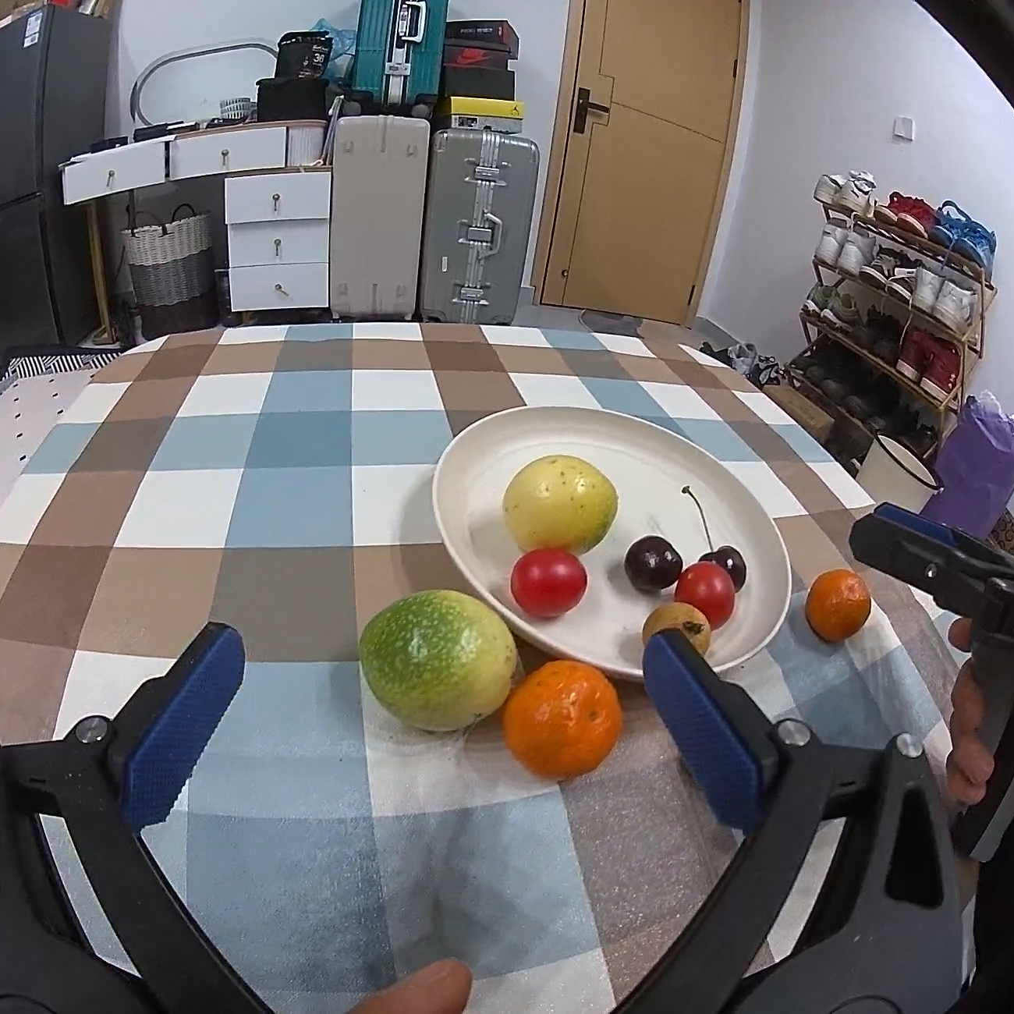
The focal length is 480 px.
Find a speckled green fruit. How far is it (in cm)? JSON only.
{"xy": [436, 653], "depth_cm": 13.9}
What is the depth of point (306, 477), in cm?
26.9
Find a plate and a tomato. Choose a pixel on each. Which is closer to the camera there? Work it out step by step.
Plate: pixel (648, 462), depth ~ 30.0 cm
Tomato: pixel (548, 579), depth ~ 18.8 cm
Depths: 18.8 < 30.0
Closer: tomato
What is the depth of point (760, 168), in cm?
151.5
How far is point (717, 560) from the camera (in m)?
0.21
